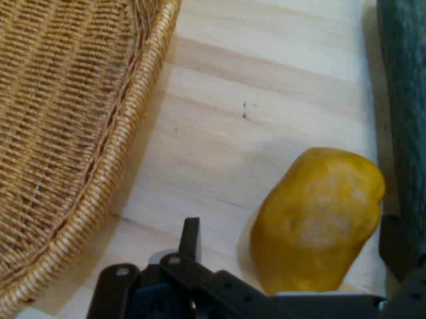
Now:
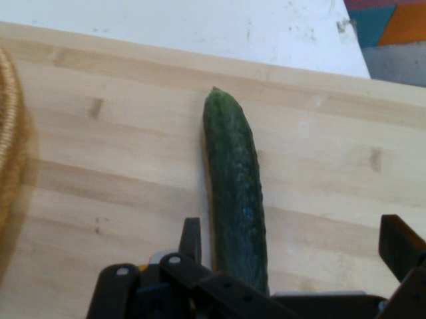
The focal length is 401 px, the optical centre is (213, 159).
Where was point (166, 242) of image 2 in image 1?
[323, 134]
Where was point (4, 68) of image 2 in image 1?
out of view
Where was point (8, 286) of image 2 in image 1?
[149, 162]
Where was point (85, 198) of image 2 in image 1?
[230, 81]
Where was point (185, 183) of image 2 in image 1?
[345, 74]
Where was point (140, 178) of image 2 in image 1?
[292, 64]
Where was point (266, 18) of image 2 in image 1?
out of view
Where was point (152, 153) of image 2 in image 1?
[306, 39]
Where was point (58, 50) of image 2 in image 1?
out of view
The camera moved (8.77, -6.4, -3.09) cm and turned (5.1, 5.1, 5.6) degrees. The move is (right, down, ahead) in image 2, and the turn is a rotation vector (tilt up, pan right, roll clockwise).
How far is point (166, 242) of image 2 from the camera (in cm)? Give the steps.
In image 1: (323, 134)
Lens distortion: small
With the camera's turn undone = (323, 134) rotated by (-5.1, -5.1, -5.6) degrees = (284, 161)
Parallax in x = 284 - 166 = 118 px
Pixels from centre = 284 - 213 = 71 px
Depth = (focal length * move right - pixels from centre * move ahead) / parallax = (401 * 8.77 - 71 * (-3.09)) / 118 = (3516.77 - (-219.39)) / 118 = 3736.16 / 118 = 31.7 cm
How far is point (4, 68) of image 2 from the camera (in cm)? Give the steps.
In image 1: out of view, so can't triangulate
Depth by eye ~ 29.9 cm
